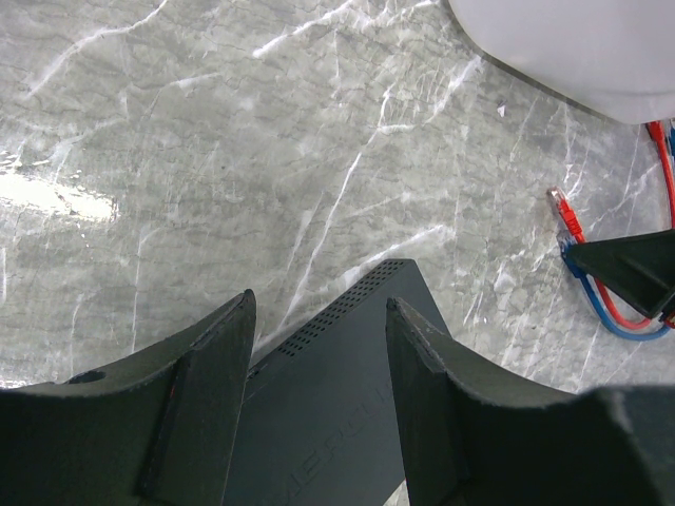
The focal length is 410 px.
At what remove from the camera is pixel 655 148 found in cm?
44.9

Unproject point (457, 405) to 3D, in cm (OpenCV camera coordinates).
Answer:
(1.9, 2.3, 6.5)

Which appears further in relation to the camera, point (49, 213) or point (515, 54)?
point (515, 54)

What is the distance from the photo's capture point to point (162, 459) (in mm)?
74

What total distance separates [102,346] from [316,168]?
0.136m

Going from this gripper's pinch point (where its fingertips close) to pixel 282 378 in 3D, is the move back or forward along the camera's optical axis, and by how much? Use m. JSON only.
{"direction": "forward", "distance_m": 0.040}

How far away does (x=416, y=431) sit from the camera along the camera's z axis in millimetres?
96

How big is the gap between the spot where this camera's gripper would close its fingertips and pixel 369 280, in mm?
87

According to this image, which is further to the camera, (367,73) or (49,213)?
(367,73)

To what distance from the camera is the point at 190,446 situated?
87 millimetres

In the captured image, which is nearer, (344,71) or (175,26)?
(175,26)

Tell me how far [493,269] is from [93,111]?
265 millimetres

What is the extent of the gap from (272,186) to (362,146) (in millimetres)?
64

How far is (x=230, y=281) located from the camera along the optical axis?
20.3cm

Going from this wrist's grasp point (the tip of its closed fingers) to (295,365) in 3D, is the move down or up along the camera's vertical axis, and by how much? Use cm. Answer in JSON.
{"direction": "down", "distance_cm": 3.4}

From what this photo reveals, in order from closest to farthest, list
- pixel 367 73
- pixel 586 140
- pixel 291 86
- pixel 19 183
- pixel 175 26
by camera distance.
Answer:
pixel 19 183 < pixel 175 26 < pixel 291 86 < pixel 367 73 < pixel 586 140

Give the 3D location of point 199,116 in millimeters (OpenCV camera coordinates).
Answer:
(-65, -67, 197)

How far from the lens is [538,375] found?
1.083ft

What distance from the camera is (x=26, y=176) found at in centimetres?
16.2

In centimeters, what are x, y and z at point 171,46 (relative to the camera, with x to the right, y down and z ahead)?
(-7.7, -9.8, 19.1)

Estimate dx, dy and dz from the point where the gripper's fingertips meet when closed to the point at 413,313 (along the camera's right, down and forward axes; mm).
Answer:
(29, 0, -25)

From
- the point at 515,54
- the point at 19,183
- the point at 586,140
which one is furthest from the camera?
the point at 586,140

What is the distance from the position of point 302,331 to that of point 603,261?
0.253m

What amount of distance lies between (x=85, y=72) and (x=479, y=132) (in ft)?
0.806

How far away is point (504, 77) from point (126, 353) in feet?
1.039

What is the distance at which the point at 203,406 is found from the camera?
94 mm

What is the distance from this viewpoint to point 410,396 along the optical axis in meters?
0.102
